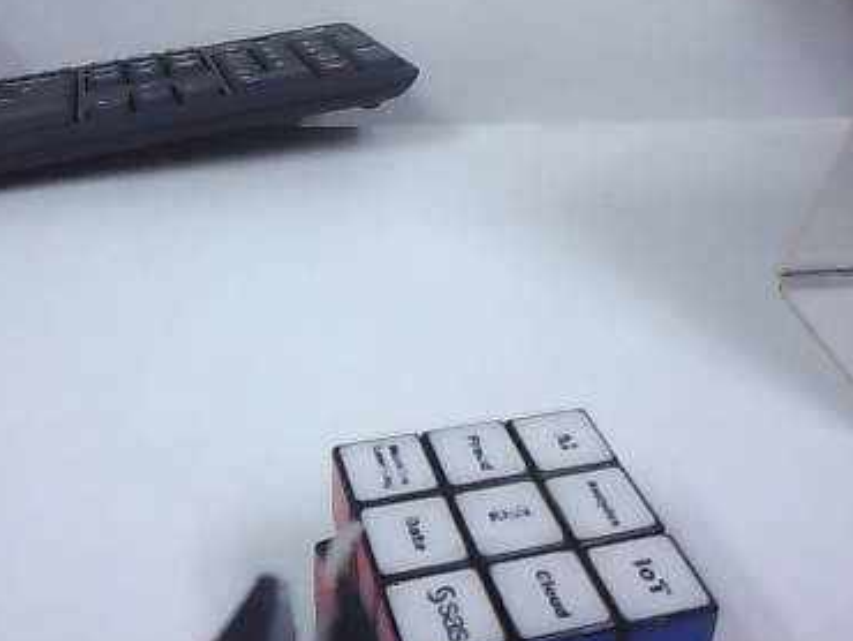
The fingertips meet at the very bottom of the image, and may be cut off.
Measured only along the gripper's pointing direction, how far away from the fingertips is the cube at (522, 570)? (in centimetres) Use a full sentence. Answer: Looking down the gripper's axis, the fingertips are behind the cube at (522, 570) by 6.5 cm.
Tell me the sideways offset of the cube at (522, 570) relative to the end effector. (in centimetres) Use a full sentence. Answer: I need to move sideways to line up with the cube at (522, 570), and the move is 2.8 cm right.
